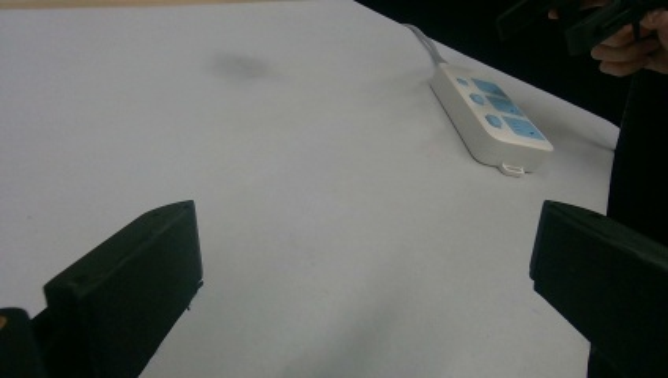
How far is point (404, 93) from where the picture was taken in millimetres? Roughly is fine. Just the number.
388

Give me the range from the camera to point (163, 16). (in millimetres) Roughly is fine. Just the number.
374

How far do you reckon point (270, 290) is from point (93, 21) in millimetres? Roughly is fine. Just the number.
330

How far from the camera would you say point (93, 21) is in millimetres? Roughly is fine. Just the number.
326

